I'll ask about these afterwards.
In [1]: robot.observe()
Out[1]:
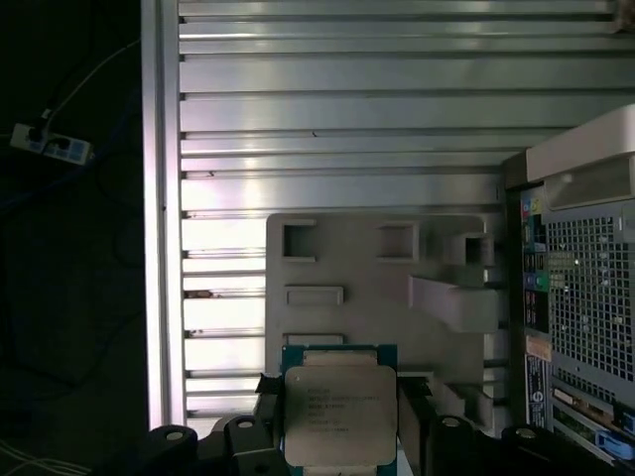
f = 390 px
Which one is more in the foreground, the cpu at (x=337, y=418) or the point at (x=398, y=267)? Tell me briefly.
The cpu at (x=337, y=418), by the look of it.
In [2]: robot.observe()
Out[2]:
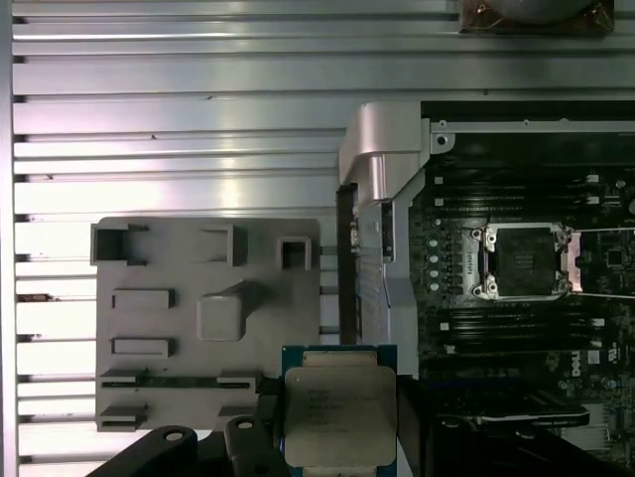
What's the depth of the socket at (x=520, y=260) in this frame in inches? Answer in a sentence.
I'd say 14.9 inches.
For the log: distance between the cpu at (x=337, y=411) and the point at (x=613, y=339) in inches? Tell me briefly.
Best guess: 14.5 inches.
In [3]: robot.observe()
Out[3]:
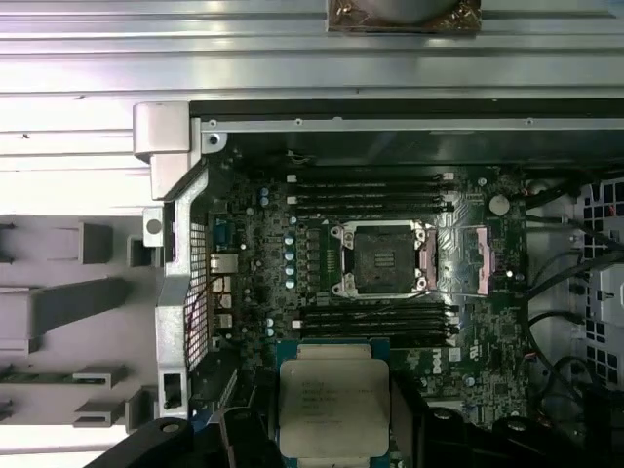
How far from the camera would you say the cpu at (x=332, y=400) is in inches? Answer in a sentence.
It's roughly 5.9 inches from the lens.
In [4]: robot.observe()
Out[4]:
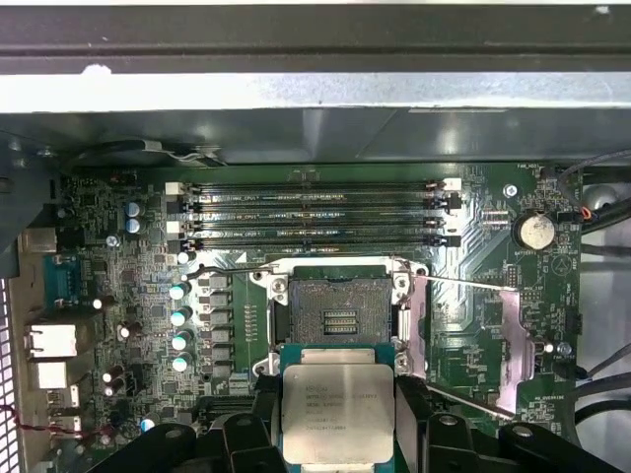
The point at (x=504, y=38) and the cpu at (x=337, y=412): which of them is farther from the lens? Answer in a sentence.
The cpu at (x=337, y=412) is further away.
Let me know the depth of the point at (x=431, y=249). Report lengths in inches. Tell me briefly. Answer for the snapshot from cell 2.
Maybe 14.9 inches.
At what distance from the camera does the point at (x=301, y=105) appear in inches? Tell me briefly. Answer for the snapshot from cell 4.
Close to 2.9 inches.
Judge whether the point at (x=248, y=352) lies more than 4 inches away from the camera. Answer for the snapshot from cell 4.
yes
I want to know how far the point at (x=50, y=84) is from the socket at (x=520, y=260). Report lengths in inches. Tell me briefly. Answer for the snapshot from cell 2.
About 19.6 inches.
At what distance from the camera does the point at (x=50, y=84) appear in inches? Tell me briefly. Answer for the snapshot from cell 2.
15.4 inches.
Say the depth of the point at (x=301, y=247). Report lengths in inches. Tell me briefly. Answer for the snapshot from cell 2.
Depth: 14.4 inches.
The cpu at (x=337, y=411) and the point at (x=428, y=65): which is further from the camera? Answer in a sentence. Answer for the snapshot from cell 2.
The point at (x=428, y=65) sits farther back.
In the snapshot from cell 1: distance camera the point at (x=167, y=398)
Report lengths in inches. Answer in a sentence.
I'd say 15.3 inches.
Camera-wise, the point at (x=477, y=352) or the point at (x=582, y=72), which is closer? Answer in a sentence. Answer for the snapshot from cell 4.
The point at (x=582, y=72) is in front.
